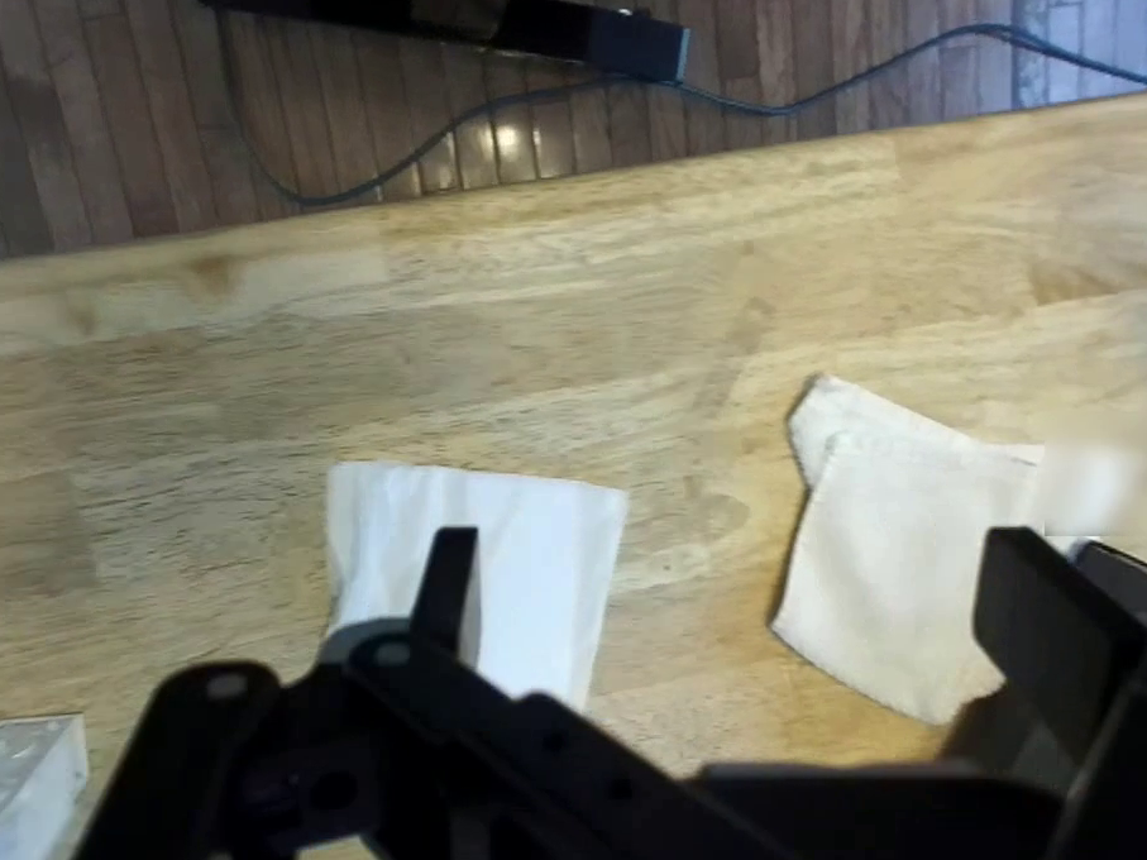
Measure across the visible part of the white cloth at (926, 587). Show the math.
True size: about 17.3 cm
Edges: (895, 709), (966, 436)
Size in the image = sqrt((966 - 895)^2 + (709 - 436)^2) = 282 px
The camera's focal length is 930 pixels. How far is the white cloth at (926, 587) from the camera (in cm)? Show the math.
Distance = focal length * true size / size in the image = 930 * 17.3 / 282 = 57.1 cm
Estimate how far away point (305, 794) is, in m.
0.11
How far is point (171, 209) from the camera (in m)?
1.30
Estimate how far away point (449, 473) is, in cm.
50.8
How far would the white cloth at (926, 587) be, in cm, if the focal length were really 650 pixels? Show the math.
Distance = focal length * true size / size in the image = 650 * 17.3 / 282 = 39.9 cm
